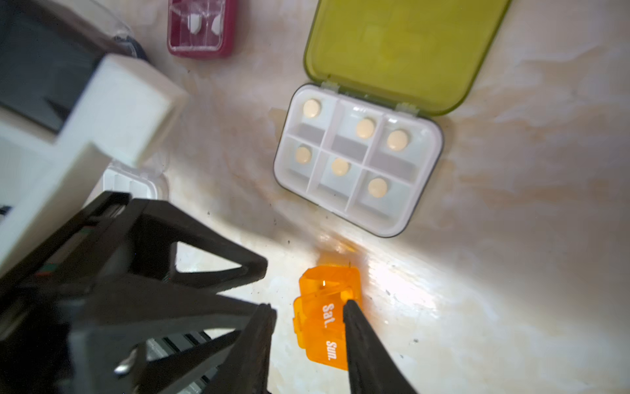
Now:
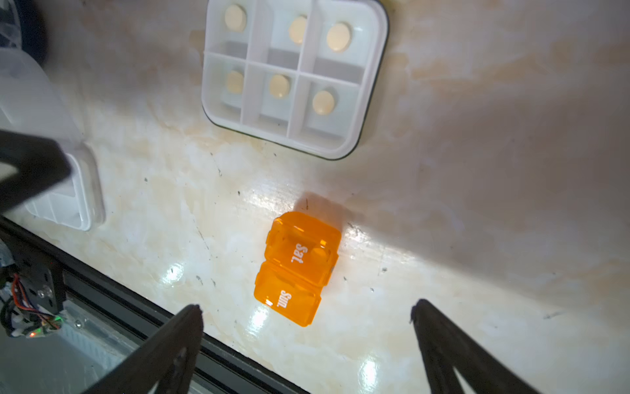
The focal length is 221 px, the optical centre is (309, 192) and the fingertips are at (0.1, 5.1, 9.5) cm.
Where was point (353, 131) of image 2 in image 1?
[403, 219]
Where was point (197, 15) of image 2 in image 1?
[280, 98]
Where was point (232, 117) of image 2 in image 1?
[296, 182]
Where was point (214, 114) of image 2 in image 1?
[281, 177]
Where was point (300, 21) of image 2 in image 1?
[366, 122]
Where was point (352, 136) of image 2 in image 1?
[402, 222]
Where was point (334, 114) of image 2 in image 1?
[385, 198]
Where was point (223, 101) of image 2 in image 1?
[290, 168]
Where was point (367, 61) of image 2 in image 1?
[423, 165]
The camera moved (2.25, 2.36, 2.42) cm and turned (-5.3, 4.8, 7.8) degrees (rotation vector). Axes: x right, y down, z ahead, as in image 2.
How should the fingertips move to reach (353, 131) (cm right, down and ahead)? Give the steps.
Same point in image 1: (403, 219)
Lens distortion: small, but non-square pixels can throw off triangulation
Depth ≈ 10.8 cm
Right of the camera ≈ 2.2 cm
Down from the camera ≈ -2.8 cm
From the fingertips = (right, down, depth) − fingertips = (2.2, -2.8, 10.8) − (0.1, 5.1, 9.5) = (2.1, -7.9, 1.3) cm
Would the fingertips close on that exact spot? no
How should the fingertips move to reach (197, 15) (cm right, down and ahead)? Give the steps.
Same point in image 1: (280, 98)
Lens distortion: small
With the camera's turn undone = (280, 98) rotated by (5.3, -4.8, -7.8) degrees = (244, 77)
Disparity in y = 77 − 15 = 62 px
Pixels from centre = 77 − 192 = -115 px
Depth = (focal length × move down − pixels from centre × move ahead) ÷ disparity = (221 × 2.36 − (-115) × 2.42) ÷ 62 = (521.56 − (-278.3)) ÷ 62 = 799.86 ÷ 62 = 12.9 cm
Right of the camera ≈ -6.5 cm
Down from the camera ≈ -9.6 cm
From the fingertips = (right, down, depth) − fingertips = (-6.5, -9.6, 12.9) − (0.1, 5.1, 9.5) = (-6.6, -14.7, 3.4) cm
Would the fingertips close on that exact spot? no
